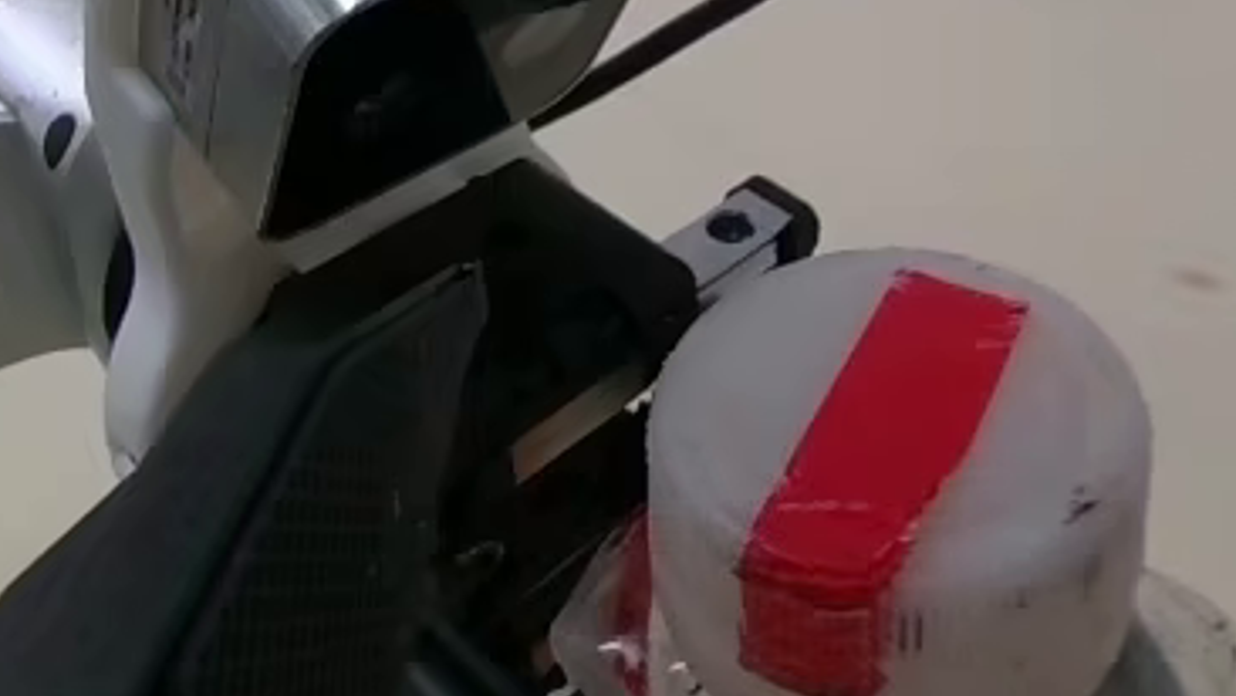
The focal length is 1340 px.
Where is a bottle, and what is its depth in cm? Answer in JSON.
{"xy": [886, 640], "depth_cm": 9.1}
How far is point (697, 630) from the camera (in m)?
0.100
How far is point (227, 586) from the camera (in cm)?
6.2
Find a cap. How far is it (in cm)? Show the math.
Location: (899, 444)
Opposite edges: (650, 511), (1143, 511)
Size in pixels = 1143 - 650 = 493 px
Actual size ≈ 3.7 cm
Depth = focal length × actual size / size in pixels = 1340 × 3.7 / 493 = 10.1 cm
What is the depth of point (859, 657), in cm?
9.2
